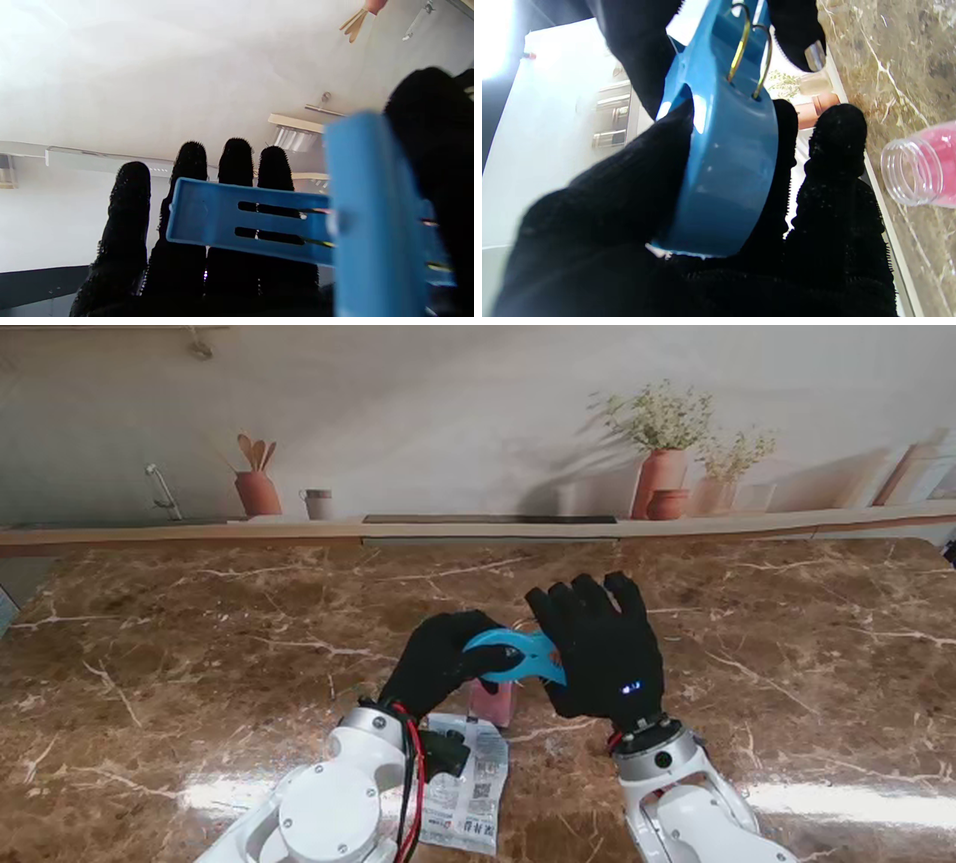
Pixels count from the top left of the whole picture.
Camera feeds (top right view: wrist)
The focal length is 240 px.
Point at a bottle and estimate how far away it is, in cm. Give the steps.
Location: (945, 162)
Edges: (945, 122), (945, 207)
Size in the image = 207 - 122 = 85 px
Actual size ≈ 5.7 cm
Depth = focal length · actual size / size in the image = 240 · 5.7 / 85 = 16.1 cm
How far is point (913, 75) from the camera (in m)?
0.325
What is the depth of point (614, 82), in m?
0.834
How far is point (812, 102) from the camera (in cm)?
69.5
